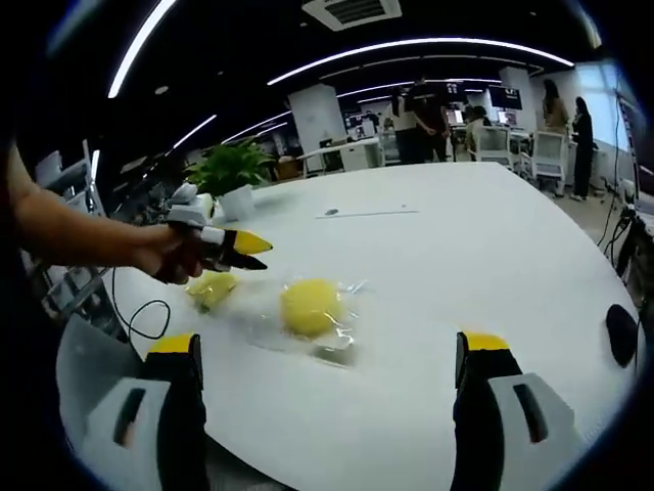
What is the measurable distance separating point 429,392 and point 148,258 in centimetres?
38.6

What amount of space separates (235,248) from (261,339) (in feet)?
0.448

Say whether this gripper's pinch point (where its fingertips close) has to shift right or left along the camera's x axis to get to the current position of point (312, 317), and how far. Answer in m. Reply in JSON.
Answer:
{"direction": "left", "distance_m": 0.032}

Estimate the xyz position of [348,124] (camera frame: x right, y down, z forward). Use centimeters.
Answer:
(51.2, -304.0, 494.0)

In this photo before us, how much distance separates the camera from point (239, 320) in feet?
1.034

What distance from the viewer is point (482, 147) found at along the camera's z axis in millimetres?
1766

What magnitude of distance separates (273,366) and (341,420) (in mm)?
111

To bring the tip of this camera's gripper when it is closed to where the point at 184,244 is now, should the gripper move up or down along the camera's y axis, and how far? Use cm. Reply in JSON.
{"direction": "up", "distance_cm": 5.2}

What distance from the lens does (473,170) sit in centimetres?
71.9

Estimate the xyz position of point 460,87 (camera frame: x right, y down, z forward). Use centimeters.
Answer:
(188.5, -222.7, 205.1)

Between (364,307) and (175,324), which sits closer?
(364,307)

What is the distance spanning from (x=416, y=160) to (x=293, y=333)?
8.796 ft

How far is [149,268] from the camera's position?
0.777 ft

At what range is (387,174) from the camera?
0.893 metres

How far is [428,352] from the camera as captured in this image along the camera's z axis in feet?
0.642

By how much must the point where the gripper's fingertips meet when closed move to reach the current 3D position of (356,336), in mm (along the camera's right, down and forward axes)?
(22, 59, 118)

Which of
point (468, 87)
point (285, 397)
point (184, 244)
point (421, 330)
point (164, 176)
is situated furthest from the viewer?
point (164, 176)

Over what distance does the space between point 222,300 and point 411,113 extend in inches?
104.12

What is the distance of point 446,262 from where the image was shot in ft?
1.034

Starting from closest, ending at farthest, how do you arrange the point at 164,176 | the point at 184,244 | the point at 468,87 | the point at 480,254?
the point at 184,244 < the point at 480,254 < the point at 468,87 < the point at 164,176

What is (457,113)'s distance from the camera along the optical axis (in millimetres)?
2341

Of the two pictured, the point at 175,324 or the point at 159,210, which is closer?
the point at 175,324

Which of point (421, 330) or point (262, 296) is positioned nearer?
point (421, 330)

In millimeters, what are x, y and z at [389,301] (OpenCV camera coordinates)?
(84, 81, 282)

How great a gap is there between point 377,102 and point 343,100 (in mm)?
916

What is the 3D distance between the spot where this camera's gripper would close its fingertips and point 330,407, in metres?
0.118

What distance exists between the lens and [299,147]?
5.176 meters
